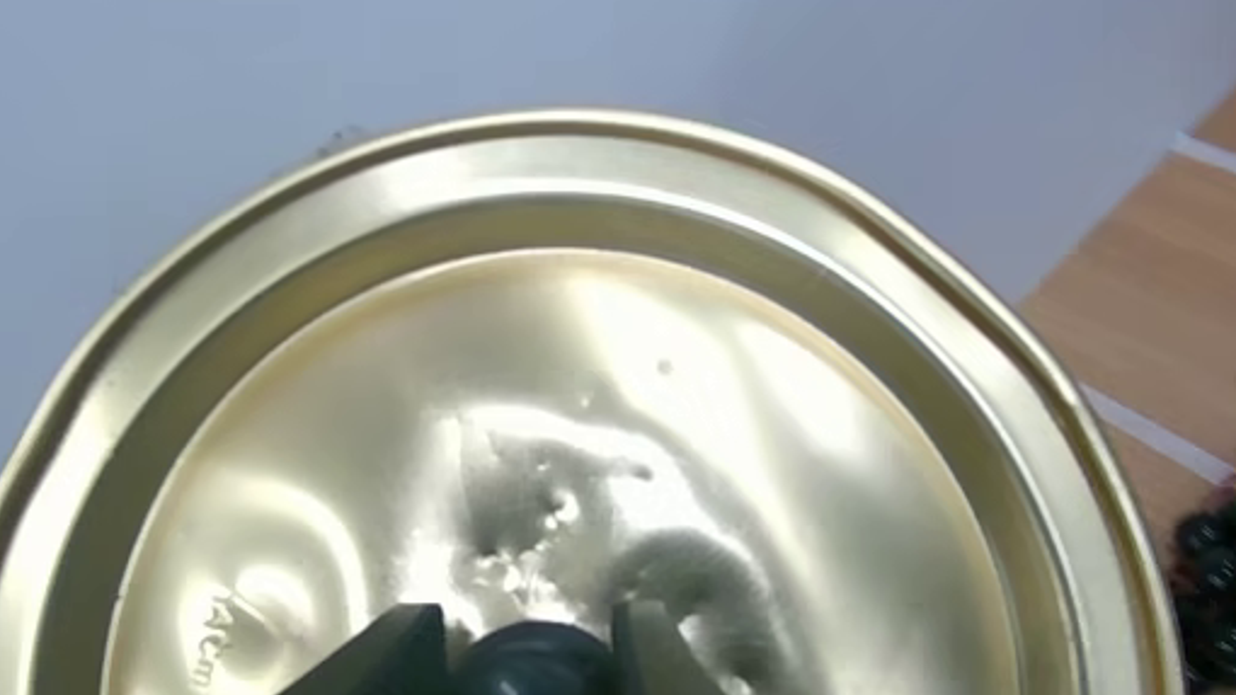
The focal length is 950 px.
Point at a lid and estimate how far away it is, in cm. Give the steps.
Location: (556, 362)
Opposite edges: (18, 448), (1158, 585)
Size in pixels = sqrt((1158 - 18)^2 + (585 - 448)^2) = 1148 px
True size ≈ 16.5 cm
Distance from the camera = focal length * true size / size in pixels = 950 * 16.5 / 1148 = 13.7 cm
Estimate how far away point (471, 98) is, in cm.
27.4
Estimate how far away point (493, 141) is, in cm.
14.3
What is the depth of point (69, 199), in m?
0.225
